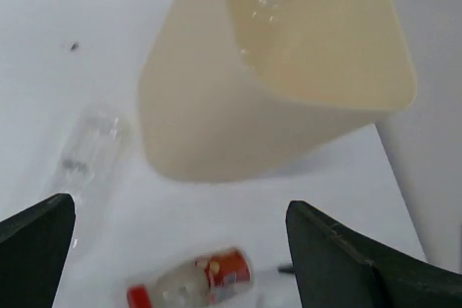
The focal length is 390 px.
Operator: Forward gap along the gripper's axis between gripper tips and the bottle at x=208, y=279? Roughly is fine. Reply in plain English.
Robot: The approach depth from the fingertips to the bottle at x=208, y=279 is about 10 centimetres.
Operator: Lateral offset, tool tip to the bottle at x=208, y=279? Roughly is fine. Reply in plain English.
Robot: The left/right displacement of the bottle at x=208, y=279 relative to the tool tip is 2 centimetres right.
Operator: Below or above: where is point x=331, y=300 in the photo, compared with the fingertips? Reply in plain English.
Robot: Point x=331, y=300 appears below the fingertips in the photo.
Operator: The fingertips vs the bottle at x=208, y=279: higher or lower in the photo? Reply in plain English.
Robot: In the photo, the fingertips appear higher than the bottle at x=208, y=279.
